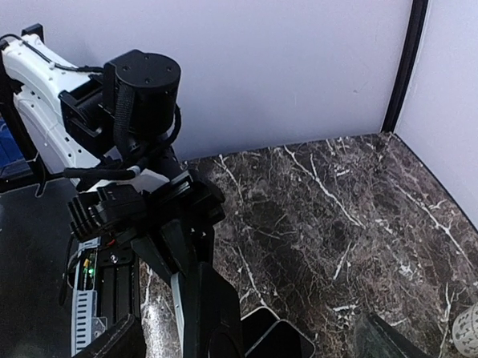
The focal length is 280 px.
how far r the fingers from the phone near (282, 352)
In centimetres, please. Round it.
29
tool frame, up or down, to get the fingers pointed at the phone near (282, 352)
down
